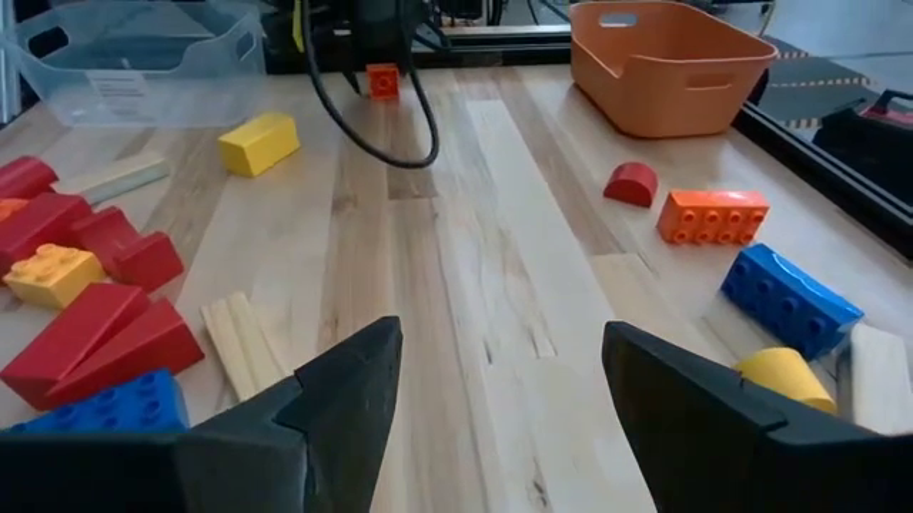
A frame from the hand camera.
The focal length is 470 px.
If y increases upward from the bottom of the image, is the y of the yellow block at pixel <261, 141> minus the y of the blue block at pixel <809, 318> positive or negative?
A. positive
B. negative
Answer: A
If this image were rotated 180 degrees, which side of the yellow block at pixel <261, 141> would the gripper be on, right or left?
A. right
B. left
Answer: B
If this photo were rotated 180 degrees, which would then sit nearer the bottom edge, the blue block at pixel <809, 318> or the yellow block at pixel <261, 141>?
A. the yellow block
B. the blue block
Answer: A
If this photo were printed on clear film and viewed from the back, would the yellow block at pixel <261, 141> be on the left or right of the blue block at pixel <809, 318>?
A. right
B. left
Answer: A
